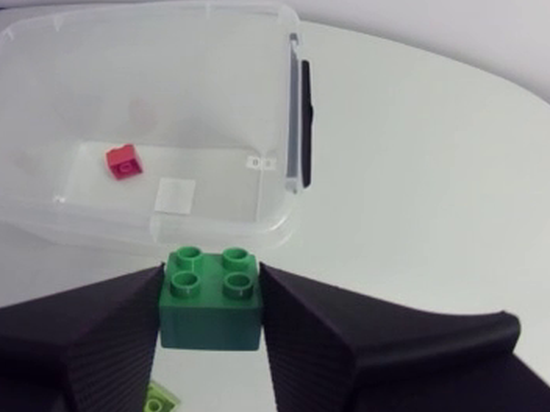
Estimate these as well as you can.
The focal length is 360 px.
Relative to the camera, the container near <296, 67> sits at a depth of 23.1 cm.
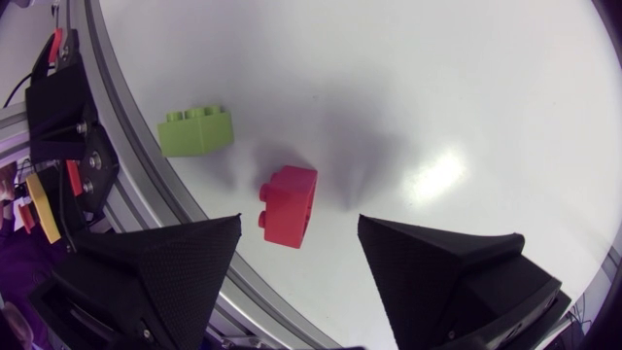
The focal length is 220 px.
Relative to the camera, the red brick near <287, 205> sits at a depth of 9.9 cm.
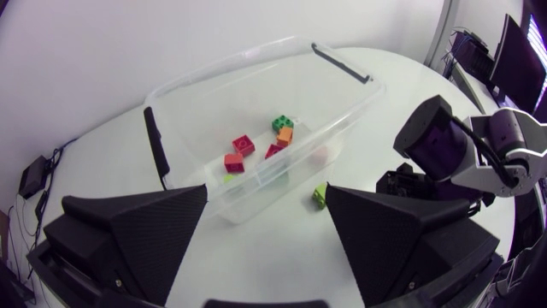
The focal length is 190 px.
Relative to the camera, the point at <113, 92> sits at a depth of 42.4 cm.
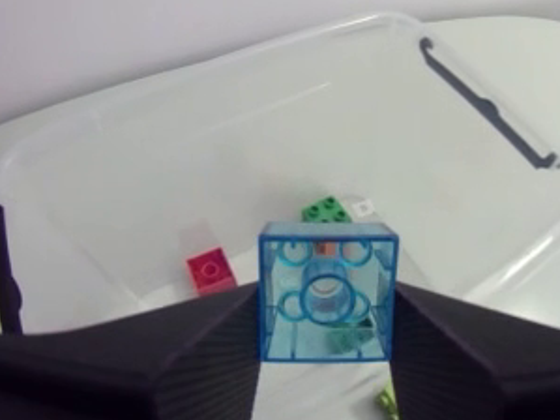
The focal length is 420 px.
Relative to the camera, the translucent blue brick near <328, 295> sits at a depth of 9.6 cm.
